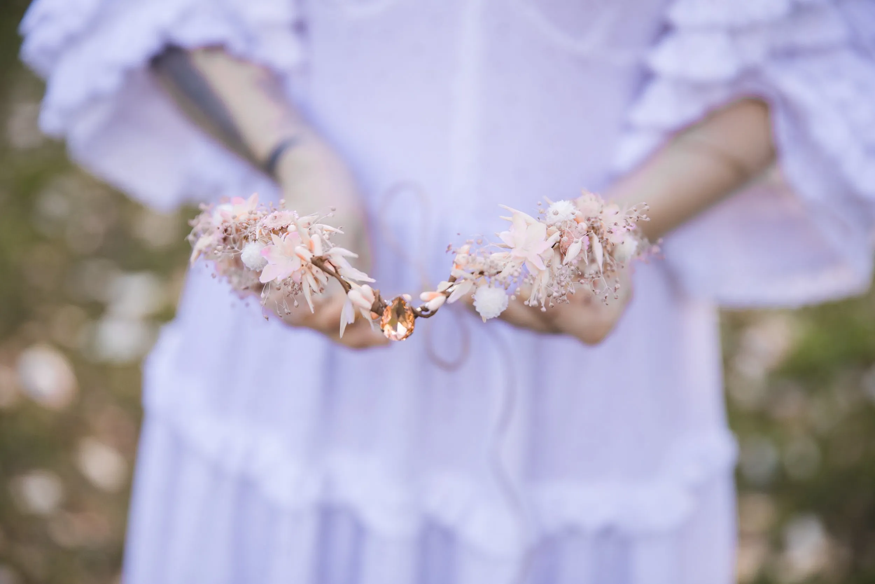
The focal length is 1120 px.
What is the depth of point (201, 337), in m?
0.886
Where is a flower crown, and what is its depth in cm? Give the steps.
Location: (475, 272)
Edges: (191, 258), (646, 251)
Size in the image = sqrt((646 - 191)^2 + (258 - 251)^2) = 455 px
Real size: about 25.1 cm
Distance from the camera = focal length * real size / size in the image = 1120 * 25.1 / 455 = 61.8 cm
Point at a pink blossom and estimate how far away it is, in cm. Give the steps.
Location: (527, 241)
Edges: (511, 219), (546, 268)
Size in the image = sqrt((546 - 511)^2 + (268 - 219)^2) = 60 px
Real size: about 3.3 cm
Distance from the camera = focal length * real size / size in the image = 1120 * 3.3 / 60 = 61.6 cm
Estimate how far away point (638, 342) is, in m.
0.858
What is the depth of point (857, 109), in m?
0.802
